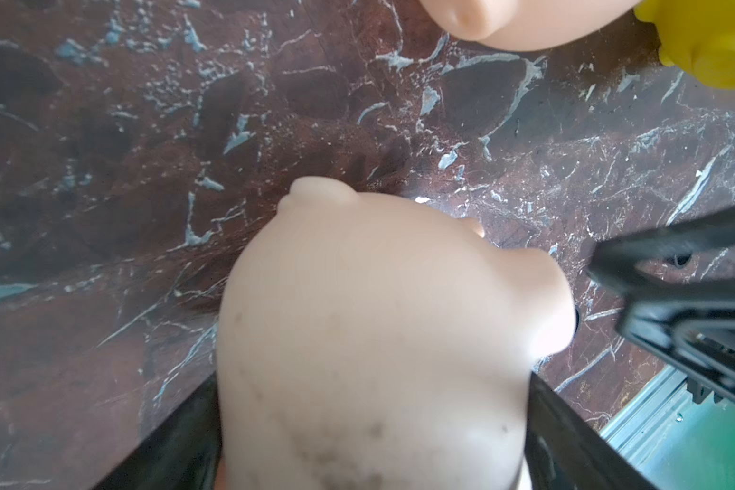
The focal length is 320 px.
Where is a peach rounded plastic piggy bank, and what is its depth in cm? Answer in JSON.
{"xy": [388, 326], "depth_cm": 7.2}
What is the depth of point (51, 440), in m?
0.126
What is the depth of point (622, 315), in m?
0.097
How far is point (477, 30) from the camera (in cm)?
10.6
